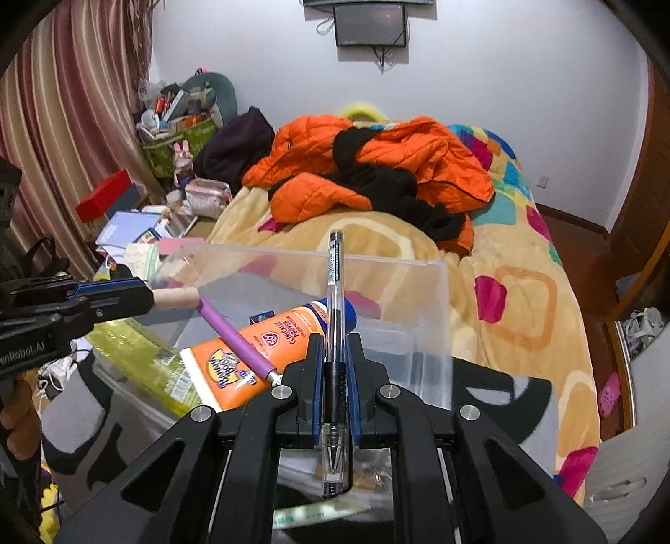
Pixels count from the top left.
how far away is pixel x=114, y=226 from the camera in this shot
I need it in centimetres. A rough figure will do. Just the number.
68
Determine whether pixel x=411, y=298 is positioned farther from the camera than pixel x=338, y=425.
yes
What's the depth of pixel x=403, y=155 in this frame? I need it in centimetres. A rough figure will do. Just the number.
53
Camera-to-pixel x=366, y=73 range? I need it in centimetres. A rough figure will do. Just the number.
116
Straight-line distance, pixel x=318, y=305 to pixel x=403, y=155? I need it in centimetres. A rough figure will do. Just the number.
47
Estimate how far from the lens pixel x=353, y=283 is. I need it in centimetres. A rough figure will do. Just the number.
21
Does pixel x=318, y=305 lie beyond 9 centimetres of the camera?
yes
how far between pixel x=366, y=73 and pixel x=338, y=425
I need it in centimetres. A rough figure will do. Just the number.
167
